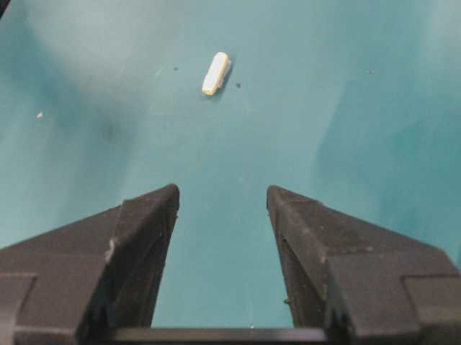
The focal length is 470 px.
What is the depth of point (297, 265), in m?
0.12
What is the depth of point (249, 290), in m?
0.24
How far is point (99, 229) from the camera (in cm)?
10.7
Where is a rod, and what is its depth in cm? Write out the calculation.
Location: (215, 73)
Edges: (207, 95), (225, 53)
Size in pixels = √((225 − 207)² + (95 − 53)²) = 46 px
True size ≈ 2.5 cm
Distance from the camera = focal length × true size ÷ size in pixels = 470 × 2.5 ÷ 46 = 25.5 cm
